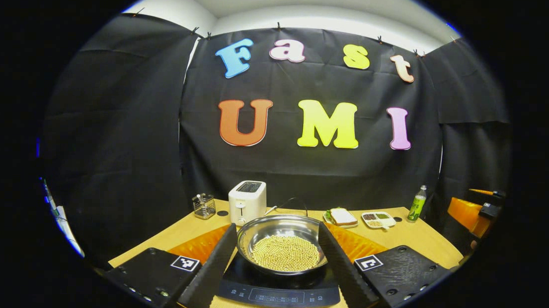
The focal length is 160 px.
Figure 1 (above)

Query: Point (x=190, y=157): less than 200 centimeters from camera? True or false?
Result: True.
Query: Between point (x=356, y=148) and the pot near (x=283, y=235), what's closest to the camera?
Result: pot near (x=283, y=235)
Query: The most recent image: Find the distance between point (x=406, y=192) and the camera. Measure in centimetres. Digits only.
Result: 77.2
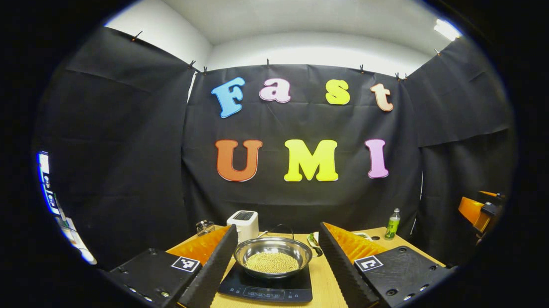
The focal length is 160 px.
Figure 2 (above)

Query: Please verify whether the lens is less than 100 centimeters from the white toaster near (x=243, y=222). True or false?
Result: True.
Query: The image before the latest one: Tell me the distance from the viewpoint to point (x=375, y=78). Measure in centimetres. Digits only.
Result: 80.6
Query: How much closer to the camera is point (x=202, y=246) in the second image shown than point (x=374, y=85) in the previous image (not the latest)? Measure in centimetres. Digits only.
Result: 72.0
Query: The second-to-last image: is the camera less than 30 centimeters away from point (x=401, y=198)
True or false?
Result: False.
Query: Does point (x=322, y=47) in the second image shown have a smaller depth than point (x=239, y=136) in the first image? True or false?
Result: False.
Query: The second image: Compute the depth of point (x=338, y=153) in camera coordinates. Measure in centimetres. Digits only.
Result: 101.7
